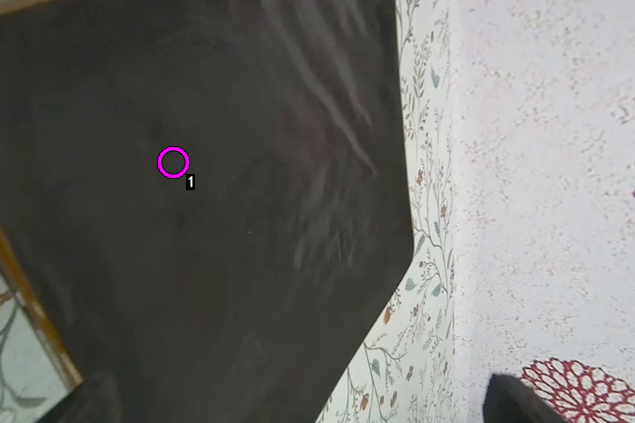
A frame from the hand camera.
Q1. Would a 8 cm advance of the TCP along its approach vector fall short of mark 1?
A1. No.

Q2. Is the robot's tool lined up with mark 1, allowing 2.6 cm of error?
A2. No.

